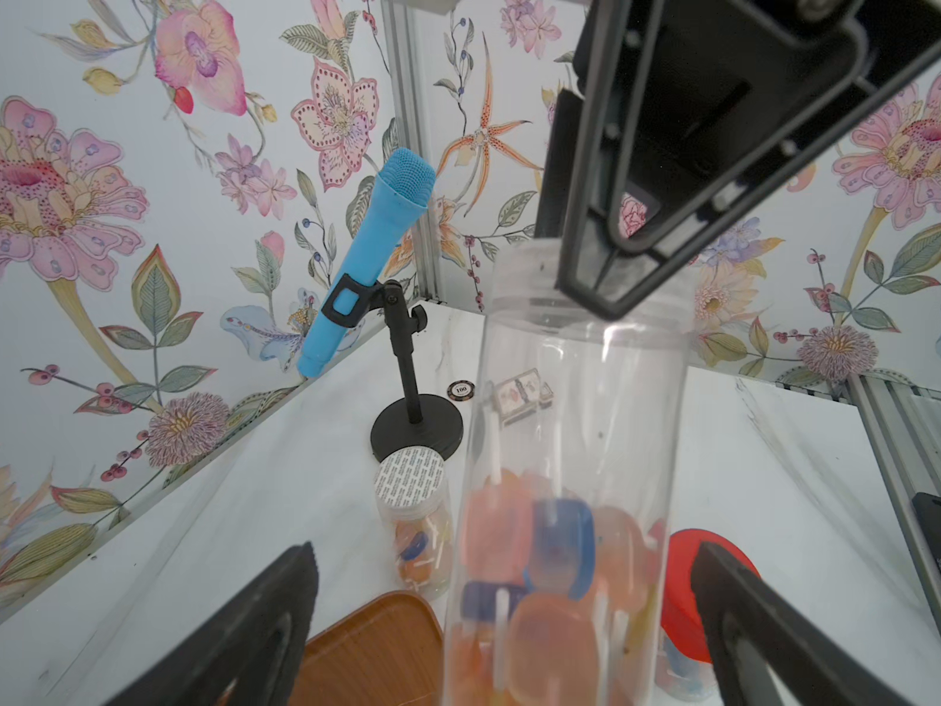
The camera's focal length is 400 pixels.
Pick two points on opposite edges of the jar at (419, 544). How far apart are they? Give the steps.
Real span ≈ 12.5 cm
Edge pixels: (405, 448), (427, 599)
Apparent span = sqrt((427 - 405)^2 + (599 - 448)^2) = 153 px
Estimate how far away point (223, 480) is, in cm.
44.1
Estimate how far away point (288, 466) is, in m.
0.454
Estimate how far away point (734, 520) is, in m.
0.399
